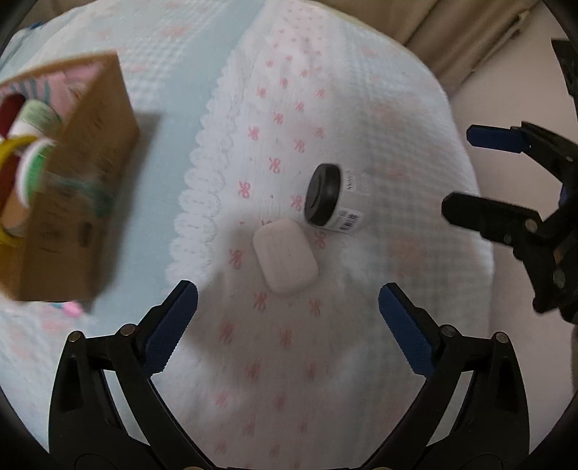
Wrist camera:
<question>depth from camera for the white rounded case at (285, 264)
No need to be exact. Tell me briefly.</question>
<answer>About 20 centimetres from the camera.</answer>
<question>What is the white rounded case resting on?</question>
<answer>A patterned bedspread</answer>
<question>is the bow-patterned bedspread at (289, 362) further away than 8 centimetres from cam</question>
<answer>yes</answer>
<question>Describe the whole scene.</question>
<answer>A pale bedspread with small pink-red bow-like motifs and light blue stripes fills most of the view. A white rounded case and a small container with a black top lie near the middle, and an open cardboard box holding colourful items stands at the left. Black gripper parts reach in from the bottom corners and the right edge.</answer>
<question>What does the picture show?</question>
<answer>A white rounded case and a small black-topped container lie on a patterned cloth between black gripper parts, with an open cardboard box at the left.</answer>
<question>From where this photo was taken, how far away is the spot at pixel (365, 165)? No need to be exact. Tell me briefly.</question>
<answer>I'd estimate 29 centimetres.</answer>
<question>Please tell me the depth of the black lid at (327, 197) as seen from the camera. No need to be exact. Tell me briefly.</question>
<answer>Around 18 centimetres.</answer>
